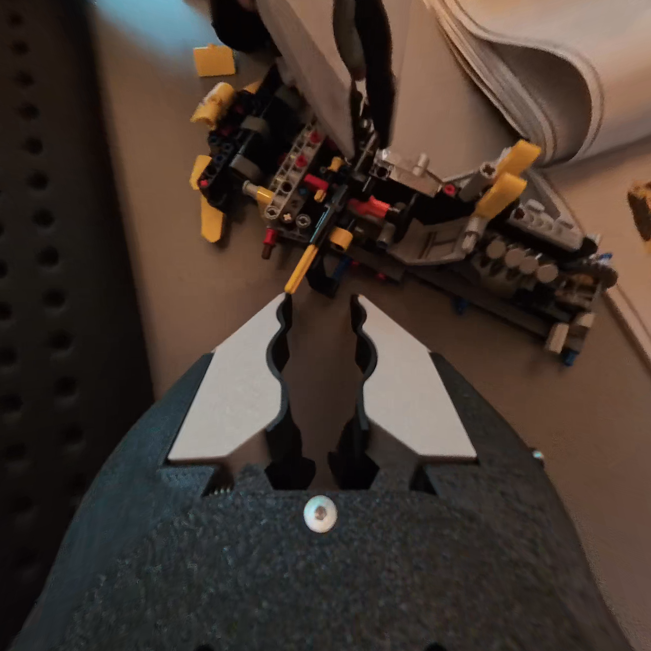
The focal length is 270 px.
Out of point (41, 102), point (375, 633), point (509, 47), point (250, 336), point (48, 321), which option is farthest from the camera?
point (509, 47)

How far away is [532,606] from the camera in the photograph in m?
0.040

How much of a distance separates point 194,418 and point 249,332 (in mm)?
40

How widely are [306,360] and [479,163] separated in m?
0.167

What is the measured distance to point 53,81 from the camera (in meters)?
0.154

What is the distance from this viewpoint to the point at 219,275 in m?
0.158

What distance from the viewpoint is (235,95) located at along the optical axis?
14.8 cm

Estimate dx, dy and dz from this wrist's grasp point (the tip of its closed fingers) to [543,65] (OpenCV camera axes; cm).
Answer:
(13.2, -14.1, 1.2)

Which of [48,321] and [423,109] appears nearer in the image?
[48,321]

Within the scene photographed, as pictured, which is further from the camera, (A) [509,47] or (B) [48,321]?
(A) [509,47]

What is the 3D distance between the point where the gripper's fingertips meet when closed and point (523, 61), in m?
0.194

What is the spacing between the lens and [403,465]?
2.52 inches

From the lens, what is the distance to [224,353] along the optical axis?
3.69 inches

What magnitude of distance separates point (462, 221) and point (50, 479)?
21.6 cm

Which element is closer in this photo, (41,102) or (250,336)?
(250,336)

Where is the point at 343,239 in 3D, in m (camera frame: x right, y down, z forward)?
(0.009, -0.040, 0.126)

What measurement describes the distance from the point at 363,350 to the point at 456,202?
8.3cm

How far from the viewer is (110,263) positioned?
145mm

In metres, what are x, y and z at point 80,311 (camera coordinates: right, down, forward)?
(-0.118, -0.007, 0.132)

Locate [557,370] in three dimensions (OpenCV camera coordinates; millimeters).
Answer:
(130, 25, 154)

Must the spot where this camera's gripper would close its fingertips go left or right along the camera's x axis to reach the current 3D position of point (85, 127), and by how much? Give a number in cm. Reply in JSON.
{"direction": "left", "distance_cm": 13.6}

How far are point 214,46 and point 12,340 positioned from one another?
0.667ft

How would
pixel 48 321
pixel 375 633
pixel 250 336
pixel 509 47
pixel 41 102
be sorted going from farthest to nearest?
pixel 509 47
pixel 41 102
pixel 48 321
pixel 250 336
pixel 375 633

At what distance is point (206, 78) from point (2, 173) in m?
0.129

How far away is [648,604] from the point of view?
0.438 feet

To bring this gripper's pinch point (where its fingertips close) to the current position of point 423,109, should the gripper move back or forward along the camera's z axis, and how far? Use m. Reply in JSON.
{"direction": "forward", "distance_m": 0.030}

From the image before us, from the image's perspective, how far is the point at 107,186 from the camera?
15.7 centimetres
